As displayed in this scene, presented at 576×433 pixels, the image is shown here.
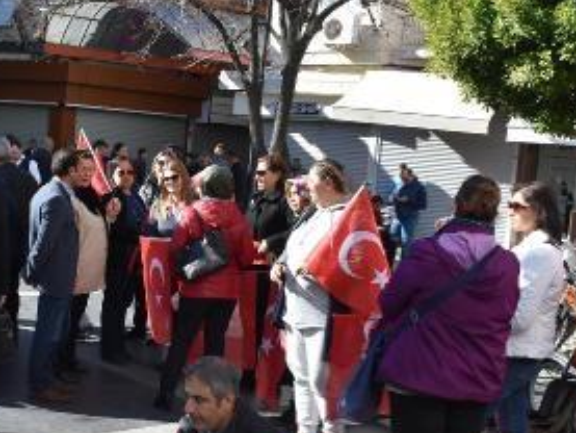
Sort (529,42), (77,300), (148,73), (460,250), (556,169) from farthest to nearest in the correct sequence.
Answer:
(148,73)
(556,169)
(529,42)
(77,300)
(460,250)

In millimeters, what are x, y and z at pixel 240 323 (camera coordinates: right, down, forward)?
(-338, 756, 7573)

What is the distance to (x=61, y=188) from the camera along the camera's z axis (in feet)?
22.8

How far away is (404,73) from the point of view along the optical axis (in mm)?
21733

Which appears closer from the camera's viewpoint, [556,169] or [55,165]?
[55,165]

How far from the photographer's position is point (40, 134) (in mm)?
24527

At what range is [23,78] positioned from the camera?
80.3 ft

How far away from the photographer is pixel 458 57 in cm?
1023

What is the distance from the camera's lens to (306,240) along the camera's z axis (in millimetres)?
6255

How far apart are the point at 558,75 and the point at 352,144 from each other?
1367 cm

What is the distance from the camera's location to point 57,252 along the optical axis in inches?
274

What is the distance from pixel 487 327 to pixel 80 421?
3027 mm

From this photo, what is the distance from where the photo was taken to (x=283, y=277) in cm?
637

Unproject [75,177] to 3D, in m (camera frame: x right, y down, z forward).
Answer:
(-1.42, -0.26, 7.10)

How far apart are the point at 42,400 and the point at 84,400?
1.00ft

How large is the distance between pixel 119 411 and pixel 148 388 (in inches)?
26.8

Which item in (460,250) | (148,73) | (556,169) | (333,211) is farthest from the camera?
(148,73)

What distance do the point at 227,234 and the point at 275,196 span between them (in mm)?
1397

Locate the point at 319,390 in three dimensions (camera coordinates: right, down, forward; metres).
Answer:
(0.17, 0.99, 6.14)

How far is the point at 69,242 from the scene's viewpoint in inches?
275

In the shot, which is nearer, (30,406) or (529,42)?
(30,406)

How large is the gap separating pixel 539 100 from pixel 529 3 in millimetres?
1394

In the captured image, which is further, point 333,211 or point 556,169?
point 556,169
